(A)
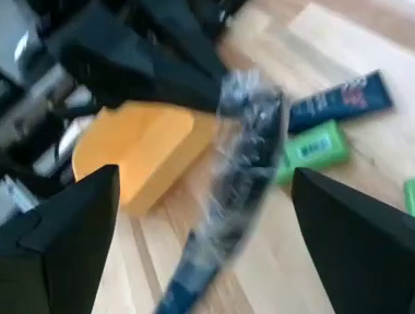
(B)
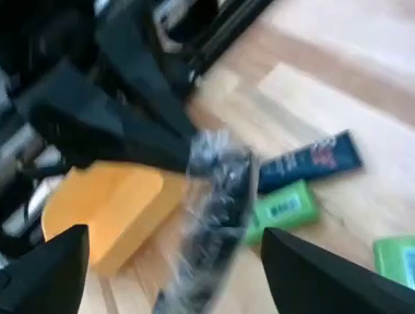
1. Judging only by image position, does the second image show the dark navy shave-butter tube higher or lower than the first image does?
lower
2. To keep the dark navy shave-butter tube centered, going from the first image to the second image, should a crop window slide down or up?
down
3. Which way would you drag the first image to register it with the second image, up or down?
down
